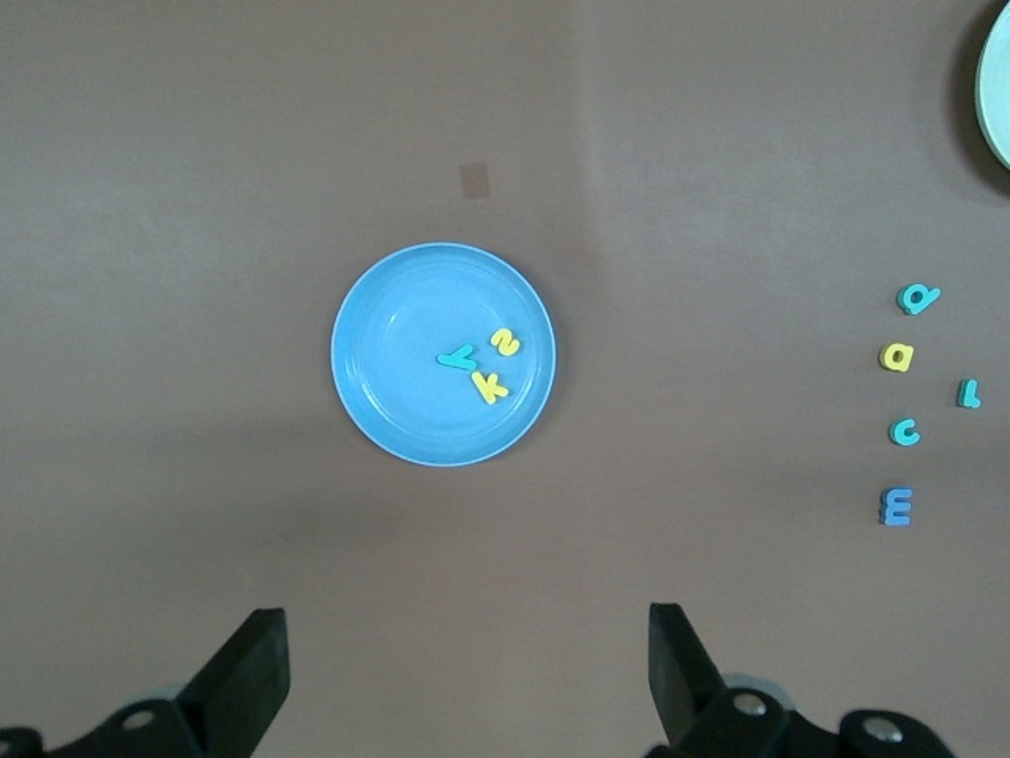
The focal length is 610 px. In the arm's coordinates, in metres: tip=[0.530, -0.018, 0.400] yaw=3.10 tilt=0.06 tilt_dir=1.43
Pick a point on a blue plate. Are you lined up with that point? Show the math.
Blue plate: at (436, 299)
Going straight down, the gripper lands at: (501, 389)
Offset right in the image ≈ -0.057 m
Offset up in the image ≈ 0.083 m
Image right, in the arm's axes = (cos(yaw), sin(yaw)) = (cos(3.10), sin(3.10)) = (-0.999, 0.042)
Image up, in the arm's axes = (-sin(yaw), cos(yaw)) = (-0.042, -0.999)
Move = offset right · image right + offset up · image up = -0.057 · (-0.999, 0.042) + 0.083 · (-0.042, -0.999) = (0.053, -0.085) m
Goal = tip + move = (0.530, -0.018) + (0.053, -0.085) = (0.583, -0.103) m
Distance to move = √(0.053² + (-0.085)²) = 0.100 m
Lined up (within 0.02 m)? 0.100 ≥ 0.02, so no
